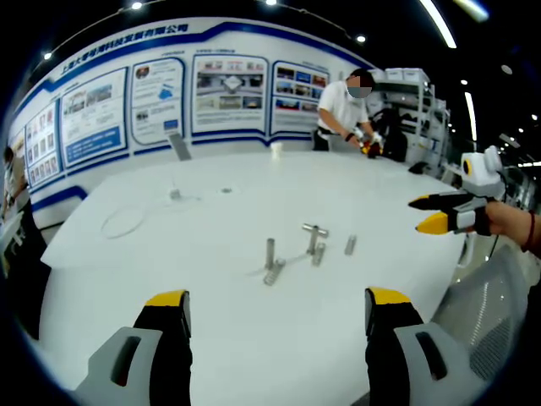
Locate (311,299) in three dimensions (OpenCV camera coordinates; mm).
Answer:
(53, 134, 231)

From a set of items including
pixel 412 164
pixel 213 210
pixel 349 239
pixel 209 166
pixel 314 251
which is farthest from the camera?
pixel 412 164

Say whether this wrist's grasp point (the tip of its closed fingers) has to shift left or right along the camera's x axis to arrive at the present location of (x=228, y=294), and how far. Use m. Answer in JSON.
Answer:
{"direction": "left", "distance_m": 0.070}

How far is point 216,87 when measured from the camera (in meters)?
1.715

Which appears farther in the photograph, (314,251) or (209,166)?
(209,166)

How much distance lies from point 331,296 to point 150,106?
7.706 ft

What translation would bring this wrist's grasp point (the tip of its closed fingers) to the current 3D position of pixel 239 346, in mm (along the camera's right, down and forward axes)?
(-45, 106, 47)

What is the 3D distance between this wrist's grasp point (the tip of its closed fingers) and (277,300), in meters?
0.136

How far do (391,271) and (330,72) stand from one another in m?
3.051

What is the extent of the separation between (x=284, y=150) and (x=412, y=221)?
2.279m

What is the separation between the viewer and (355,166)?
1016mm

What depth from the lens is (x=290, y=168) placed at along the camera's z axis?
0.850 metres

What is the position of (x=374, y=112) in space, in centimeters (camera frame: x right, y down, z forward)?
(146.0, -138.3, 207.4)

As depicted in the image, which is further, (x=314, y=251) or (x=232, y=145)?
(x=232, y=145)

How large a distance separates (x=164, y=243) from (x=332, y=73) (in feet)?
10.301

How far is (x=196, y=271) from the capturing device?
0.267 m

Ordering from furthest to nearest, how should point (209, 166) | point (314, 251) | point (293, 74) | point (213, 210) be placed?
1. point (293, 74)
2. point (209, 166)
3. point (213, 210)
4. point (314, 251)

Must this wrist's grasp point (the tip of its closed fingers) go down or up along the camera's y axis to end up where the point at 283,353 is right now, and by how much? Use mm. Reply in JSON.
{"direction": "down", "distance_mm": 112}

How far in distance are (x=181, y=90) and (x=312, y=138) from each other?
2.006 meters

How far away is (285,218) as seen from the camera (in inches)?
17.00

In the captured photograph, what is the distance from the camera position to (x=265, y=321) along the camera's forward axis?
198 millimetres

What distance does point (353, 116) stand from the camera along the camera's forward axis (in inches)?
55.56

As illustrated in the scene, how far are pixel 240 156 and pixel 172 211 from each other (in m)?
0.707

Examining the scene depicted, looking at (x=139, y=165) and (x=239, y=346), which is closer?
(x=239, y=346)

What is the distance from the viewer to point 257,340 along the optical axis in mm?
172

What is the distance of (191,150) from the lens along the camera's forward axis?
196.3 cm

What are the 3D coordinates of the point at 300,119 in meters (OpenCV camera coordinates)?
(0.379, -1.280, 2.389)
